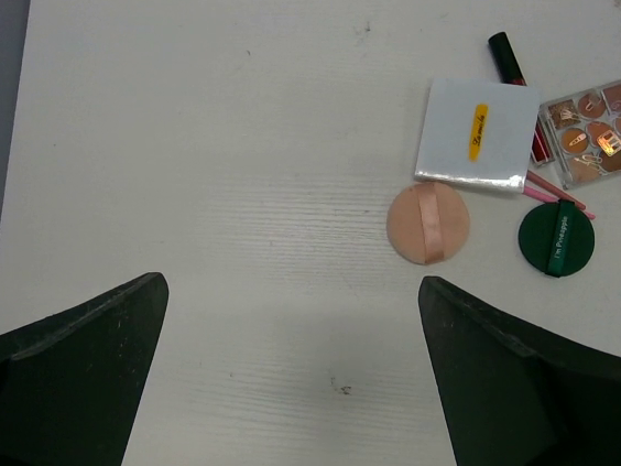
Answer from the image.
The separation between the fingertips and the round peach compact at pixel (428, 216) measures 180 mm.
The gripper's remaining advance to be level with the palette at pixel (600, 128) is 175 mm.
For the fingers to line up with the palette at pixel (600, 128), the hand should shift 217 mm right.
